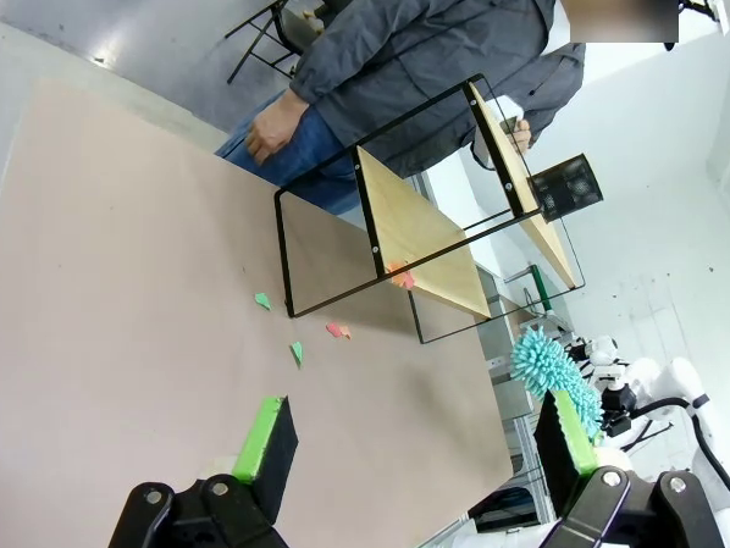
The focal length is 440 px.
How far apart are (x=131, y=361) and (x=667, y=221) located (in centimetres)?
378.4

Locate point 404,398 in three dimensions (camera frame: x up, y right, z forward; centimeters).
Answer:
(-22.6, 7.2, 78.1)

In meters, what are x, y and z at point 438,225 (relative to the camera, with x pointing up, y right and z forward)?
(0.087, 0.130, 0.773)

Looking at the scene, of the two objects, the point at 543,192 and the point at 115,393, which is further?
the point at 543,192

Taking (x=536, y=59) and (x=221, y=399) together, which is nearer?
(x=221, y=399)

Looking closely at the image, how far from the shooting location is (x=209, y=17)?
2528 millimetres

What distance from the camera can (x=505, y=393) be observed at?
2.711m

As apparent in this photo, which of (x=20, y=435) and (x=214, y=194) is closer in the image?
(x=20, y=435)

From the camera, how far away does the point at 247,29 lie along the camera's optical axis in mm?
2892

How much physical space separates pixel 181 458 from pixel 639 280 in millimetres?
3570

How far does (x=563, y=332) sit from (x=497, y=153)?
2.469 meters

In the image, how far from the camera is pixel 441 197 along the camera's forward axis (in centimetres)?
145.1

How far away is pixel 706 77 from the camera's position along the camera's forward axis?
6.329ft

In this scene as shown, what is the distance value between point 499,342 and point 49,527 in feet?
6.634

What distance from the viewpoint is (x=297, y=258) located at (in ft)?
2.212

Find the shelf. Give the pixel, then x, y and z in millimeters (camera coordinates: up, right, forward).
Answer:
(422, 231), at (67, 91, 688)

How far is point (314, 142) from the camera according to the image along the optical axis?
2.684 feet

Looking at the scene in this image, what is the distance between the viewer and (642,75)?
6.524 ft
